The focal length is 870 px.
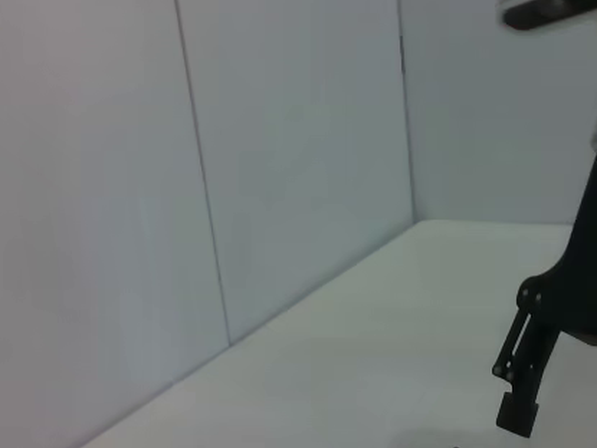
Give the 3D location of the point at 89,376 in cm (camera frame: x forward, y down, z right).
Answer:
(62.1, 10.8, -14.6)

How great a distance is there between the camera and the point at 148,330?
668 mm

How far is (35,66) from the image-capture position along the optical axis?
56.4 centimetres

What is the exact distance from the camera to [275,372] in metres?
0.69

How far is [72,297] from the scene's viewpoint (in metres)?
0.60

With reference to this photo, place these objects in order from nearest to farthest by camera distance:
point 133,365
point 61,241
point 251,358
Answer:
point 61,241 → point 133,365 → point 251,358

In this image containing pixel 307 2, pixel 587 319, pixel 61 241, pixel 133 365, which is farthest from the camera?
pixel 307 2

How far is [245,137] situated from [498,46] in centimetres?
34.2

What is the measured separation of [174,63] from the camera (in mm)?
671

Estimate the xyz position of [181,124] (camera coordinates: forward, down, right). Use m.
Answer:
(0.682, -0.076, -0.089)

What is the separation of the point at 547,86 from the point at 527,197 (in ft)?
0.42

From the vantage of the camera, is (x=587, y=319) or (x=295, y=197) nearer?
(x=587, y=319)

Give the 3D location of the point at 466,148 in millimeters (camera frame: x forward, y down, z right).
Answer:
(996, -86, 192)

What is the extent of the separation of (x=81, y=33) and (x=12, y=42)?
0.182ft

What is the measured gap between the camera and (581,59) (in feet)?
2.97

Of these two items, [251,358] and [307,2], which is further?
[307,2]

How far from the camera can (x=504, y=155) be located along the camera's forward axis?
979mm

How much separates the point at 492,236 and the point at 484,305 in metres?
0.21

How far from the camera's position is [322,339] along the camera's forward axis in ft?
2.45

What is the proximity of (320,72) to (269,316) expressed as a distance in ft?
0.78

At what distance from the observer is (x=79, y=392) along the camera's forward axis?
0.61 m

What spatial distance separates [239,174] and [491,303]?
25.5 centimetres

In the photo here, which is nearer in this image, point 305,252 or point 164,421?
point 164,421
